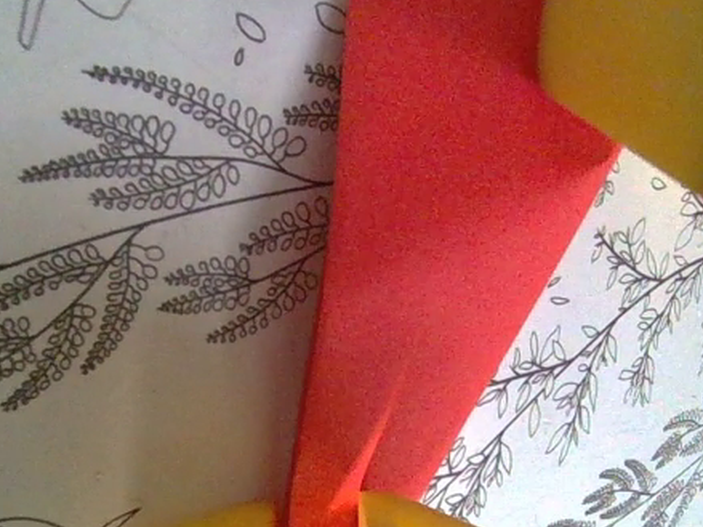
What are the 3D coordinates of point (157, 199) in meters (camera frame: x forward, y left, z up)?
(0.075, 0.024, 0.008)

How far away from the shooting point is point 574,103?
78mm

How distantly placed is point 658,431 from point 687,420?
0.044ft

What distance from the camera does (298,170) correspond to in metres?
0.086

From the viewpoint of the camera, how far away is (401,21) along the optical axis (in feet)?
0.282

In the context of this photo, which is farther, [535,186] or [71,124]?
[535,186]

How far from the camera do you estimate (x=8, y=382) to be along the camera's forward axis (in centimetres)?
6.7

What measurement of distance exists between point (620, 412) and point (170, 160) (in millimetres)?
116

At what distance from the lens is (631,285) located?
0.138 meters

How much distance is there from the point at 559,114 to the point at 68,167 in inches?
2.87

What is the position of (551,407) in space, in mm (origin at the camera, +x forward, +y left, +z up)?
(128, -40, -29)

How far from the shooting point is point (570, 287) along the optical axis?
4.95 inches

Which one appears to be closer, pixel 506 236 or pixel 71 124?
pixel 71 124

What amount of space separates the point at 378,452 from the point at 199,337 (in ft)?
0.116

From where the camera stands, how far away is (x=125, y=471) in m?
0.077

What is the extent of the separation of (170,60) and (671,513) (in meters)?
0.166

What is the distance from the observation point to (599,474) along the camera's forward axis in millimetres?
142

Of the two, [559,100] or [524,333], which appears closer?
[559,100]

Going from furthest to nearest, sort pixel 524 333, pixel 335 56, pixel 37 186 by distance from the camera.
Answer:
pixel 524 333
pixel 335 56
pixel 37 186

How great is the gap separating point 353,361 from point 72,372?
39 mm

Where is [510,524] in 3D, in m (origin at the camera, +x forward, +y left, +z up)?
(0.125, -0.032, -0.053)

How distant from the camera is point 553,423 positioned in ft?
0.423

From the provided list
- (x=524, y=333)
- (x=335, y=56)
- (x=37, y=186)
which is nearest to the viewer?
(x=37, y=186)
